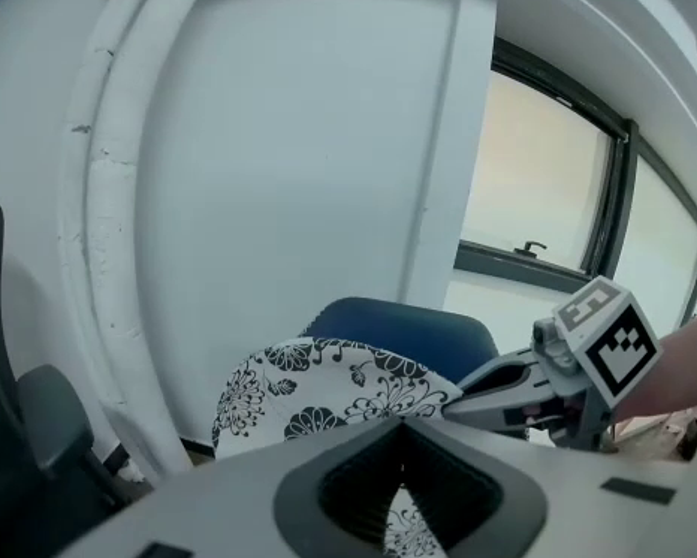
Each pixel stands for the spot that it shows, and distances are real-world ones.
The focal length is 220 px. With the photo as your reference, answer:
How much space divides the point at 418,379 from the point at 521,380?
9.6cm

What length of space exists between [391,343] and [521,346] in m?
0.92

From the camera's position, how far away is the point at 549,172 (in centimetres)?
67.8

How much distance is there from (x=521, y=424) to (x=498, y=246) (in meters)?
0.85

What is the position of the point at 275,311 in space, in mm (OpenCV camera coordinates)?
(-184, 80, 570)

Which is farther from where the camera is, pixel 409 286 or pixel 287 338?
pixel 287 338

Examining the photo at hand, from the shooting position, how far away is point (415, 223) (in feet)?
1.58

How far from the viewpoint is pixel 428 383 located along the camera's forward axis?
0.611 feet

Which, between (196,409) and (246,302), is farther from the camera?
(196,409)

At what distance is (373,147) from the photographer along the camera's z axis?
45.8cm

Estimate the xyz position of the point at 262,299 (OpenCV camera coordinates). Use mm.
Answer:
(-217, 50, 566)

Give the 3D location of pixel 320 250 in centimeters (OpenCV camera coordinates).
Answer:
(-6.3, -6.5, 52.2)

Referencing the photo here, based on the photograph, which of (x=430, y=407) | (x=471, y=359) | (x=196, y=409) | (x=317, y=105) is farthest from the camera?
(x=196, y=409)

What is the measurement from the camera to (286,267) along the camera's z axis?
1.771 ft

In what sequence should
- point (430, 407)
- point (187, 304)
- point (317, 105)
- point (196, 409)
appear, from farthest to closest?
point (196, 409)
point (187, 304)
point (317, 105)
point (430, 407)

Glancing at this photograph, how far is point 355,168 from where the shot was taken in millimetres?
473

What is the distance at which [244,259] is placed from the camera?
54.7cm

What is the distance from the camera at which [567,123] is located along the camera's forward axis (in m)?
0.60

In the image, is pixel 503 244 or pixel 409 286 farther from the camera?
pixel 503 244

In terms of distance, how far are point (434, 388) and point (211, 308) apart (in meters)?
0.61

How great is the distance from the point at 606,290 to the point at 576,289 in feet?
3.37

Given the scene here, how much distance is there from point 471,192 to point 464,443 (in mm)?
896

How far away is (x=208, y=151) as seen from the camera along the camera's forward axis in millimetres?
494
